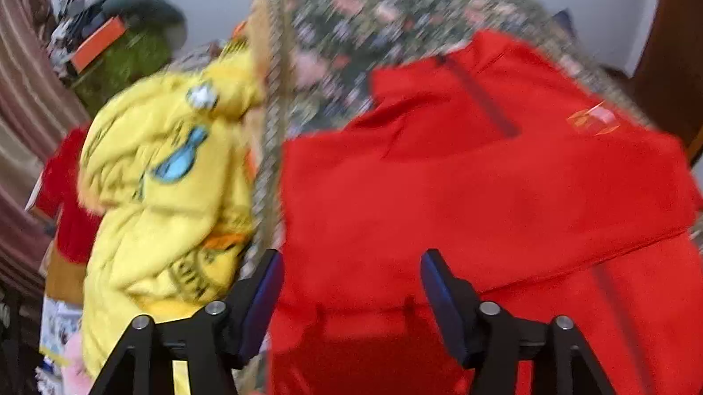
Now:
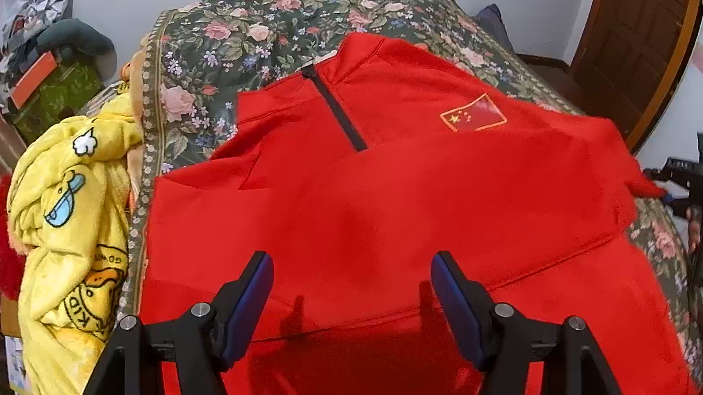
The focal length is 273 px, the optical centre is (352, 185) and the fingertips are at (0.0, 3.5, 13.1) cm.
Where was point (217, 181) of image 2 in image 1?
[357, 149]
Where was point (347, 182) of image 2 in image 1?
[507, 162]
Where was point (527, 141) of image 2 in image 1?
[633, 148]
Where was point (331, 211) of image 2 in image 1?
[497, 187]
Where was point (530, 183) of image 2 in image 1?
[636, 180]
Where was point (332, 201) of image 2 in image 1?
[497, 178]
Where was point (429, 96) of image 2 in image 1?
[555, 97]
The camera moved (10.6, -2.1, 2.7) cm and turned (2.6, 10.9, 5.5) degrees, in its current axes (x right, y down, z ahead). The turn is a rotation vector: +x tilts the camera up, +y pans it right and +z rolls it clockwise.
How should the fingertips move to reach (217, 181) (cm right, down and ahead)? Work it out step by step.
Match in image 1: (357, 149)
Lens distortion: too large to triangulate
Depth by eye ≈ 30.6 cm
Right of the camera ≈ -16.6 cm
Down from the camera ≈ -0.4 cm
From the fingertips = (right, down, depth) − fingertips = (-16.6, -0.4, 30.6) − (0.0, 3.5, 13.1) = (-16.6, -3.9, 17.5) cm
Between the fingers? no
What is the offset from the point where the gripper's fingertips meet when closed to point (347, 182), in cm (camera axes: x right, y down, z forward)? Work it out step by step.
Match in image 1: (507, 162)
Lens distortion: too large to triangulate
Depth by eye ≈ 22.8 cm
Right of the camera = (x − centre x) × depth / focal length = (347 − 352) × 22.8 / 273 = -0.4 cm
Down from the camera = (y − centre y) × depth / focal length = (182 − 185) × 22.8 / 273 = -0.3 cm
From the fingertips = (right, down, depth) − fingertips = (-0.4, -0.3, 22.8) − (0.0, 3.5, 13.1) = (-0.4, -3.8, 9.7) cm
Between the fingers? no
